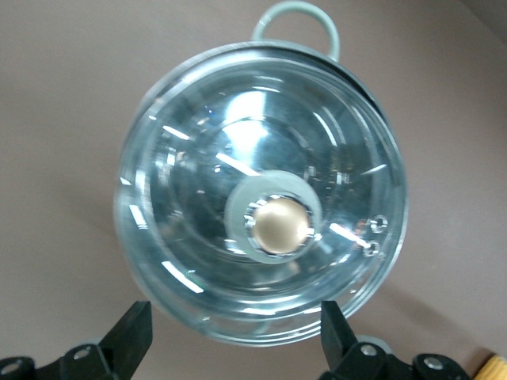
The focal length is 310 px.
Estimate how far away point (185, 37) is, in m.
0.349
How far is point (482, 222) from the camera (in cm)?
44.5
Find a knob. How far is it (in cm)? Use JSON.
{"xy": [278, 224], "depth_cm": 19.0}
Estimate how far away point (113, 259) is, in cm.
39.5
